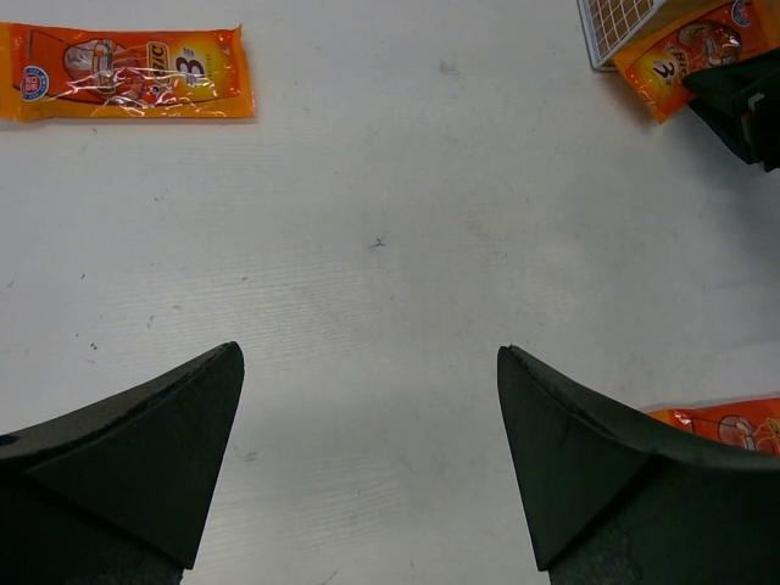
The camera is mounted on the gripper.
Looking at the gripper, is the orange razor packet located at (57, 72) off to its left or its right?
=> Left.
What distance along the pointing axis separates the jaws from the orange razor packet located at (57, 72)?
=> About 25.1 centimeters.
